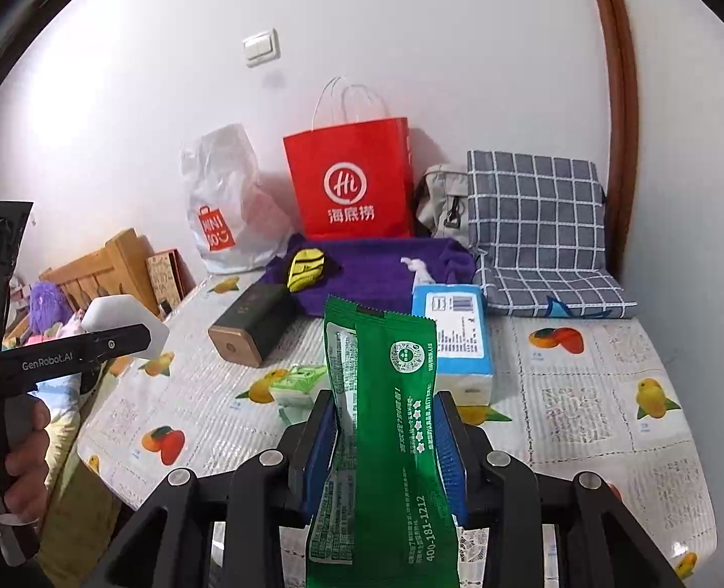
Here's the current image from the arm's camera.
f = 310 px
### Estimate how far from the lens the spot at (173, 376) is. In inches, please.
Estimated at 16.8 in.

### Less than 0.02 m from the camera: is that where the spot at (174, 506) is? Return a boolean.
false

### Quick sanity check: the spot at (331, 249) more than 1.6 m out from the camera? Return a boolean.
false

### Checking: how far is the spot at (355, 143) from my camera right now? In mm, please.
It's roughly 537 mm from the lens.

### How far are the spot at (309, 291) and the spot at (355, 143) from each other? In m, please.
~0.288 m

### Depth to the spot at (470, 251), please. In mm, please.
Depth: 514 mm.

